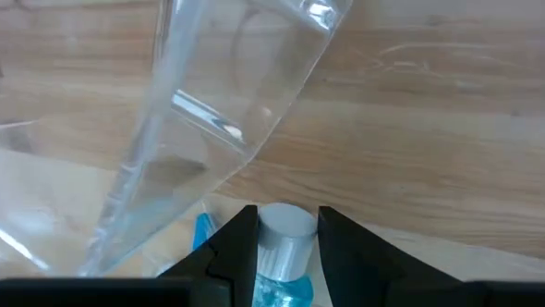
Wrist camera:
(1) How far is the white cap from where the picture was taken (millimetres)?
Solution: Maybe 106 mm.
